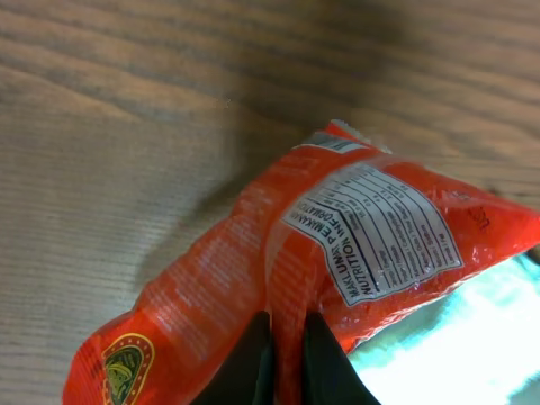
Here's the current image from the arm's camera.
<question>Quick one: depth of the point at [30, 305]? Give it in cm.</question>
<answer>19.9 cm</answer>
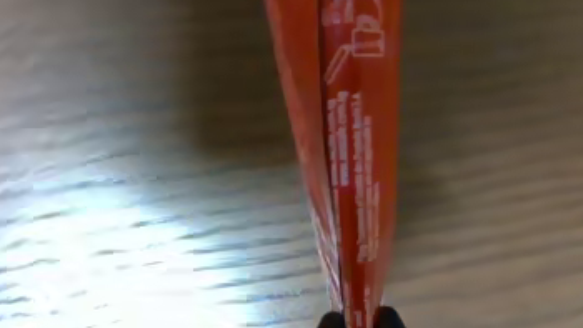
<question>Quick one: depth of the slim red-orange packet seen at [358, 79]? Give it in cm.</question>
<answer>7.4 cm</answer>
